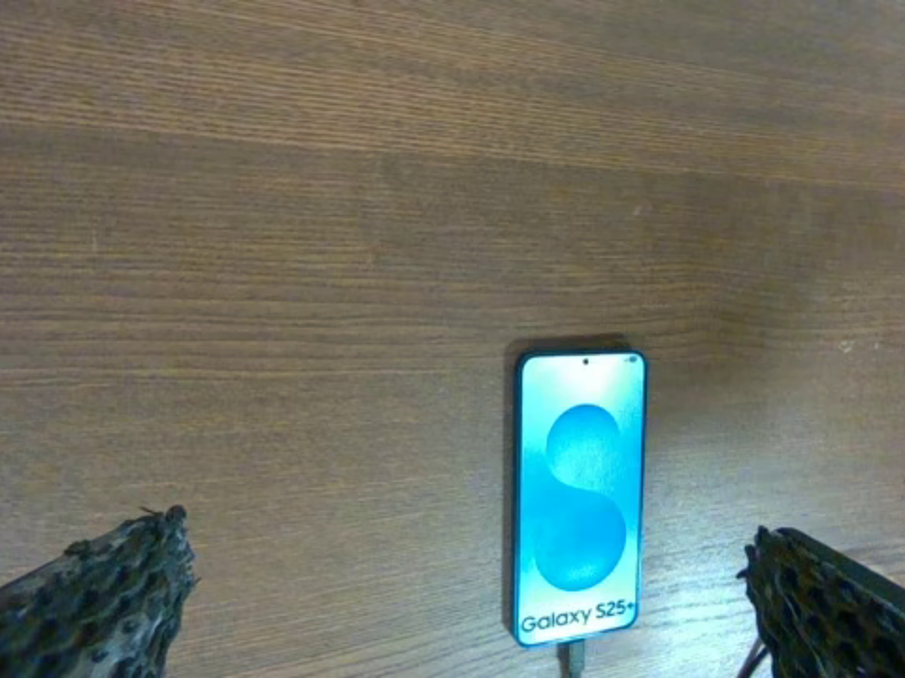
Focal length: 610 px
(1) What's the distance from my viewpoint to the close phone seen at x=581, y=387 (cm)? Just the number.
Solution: 32.1
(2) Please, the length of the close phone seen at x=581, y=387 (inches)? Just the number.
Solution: 6.2
